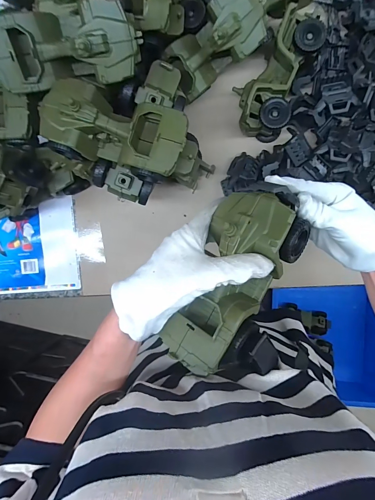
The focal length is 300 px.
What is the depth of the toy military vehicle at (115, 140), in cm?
36.6
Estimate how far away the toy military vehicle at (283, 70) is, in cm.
46.0
